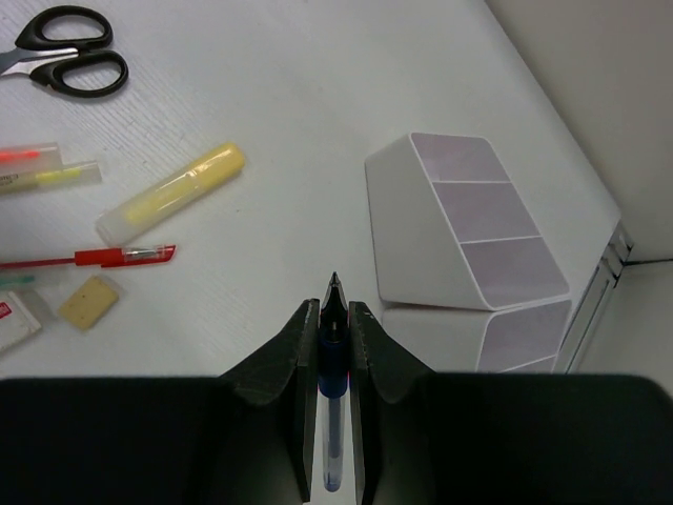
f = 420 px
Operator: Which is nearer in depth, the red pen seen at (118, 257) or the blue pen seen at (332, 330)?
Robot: blue pen
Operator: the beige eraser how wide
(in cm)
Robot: 2.2
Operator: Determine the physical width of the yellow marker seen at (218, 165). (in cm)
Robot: 2.3
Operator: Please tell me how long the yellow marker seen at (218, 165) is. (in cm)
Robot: 11.8
